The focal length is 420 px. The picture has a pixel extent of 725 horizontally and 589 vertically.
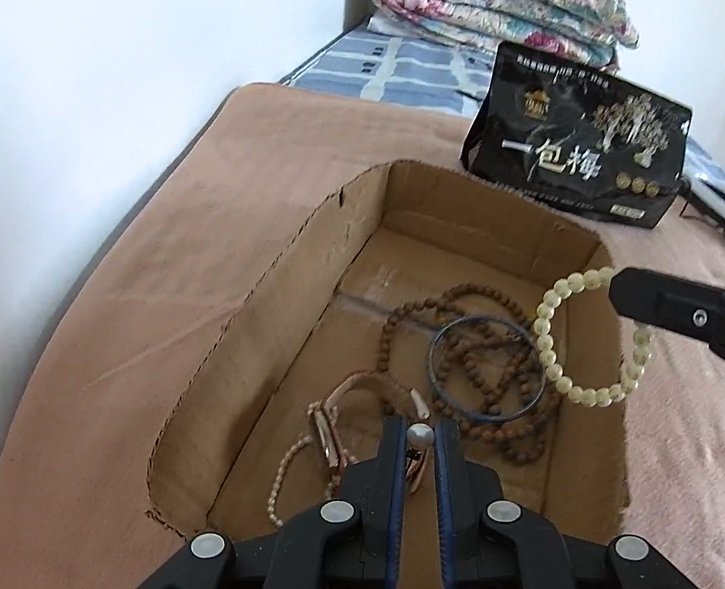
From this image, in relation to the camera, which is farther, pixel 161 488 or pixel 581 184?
pixel 581 184

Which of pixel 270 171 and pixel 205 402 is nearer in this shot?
pixel 205 402

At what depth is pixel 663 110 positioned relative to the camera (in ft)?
1.04

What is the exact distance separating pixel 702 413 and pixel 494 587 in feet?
0.93

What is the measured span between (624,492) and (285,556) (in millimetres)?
139

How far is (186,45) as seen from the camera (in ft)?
1.12

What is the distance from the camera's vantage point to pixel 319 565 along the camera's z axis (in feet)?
0.20

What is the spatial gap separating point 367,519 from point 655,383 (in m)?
0.27

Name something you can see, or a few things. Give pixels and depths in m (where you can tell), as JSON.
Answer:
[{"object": "rose-gold watch", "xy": [328, 433], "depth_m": 0.177}, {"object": "open cardboard box", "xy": [294, 304], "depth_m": 0.223}, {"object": "small pearl bracelet", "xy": [280, 480]}, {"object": "blue bangle", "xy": [430, 365]}, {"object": "pearl-like bead", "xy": [419, 434]}, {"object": "folded floral quilt", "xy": [496, 1], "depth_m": 0.839}]

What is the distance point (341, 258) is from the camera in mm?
270

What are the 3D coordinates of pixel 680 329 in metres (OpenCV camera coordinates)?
(0.102, 0.010, 0.106)

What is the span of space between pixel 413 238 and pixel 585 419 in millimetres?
183

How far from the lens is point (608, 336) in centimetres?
19.9

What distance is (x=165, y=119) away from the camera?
35.4 cm

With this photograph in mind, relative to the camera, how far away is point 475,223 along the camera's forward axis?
0.29 metres

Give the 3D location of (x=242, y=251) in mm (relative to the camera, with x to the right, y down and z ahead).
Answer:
(-88, -32, 296)

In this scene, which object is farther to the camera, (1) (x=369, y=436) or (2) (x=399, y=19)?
(2) (x=399, y=19)

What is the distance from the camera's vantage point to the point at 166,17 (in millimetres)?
290
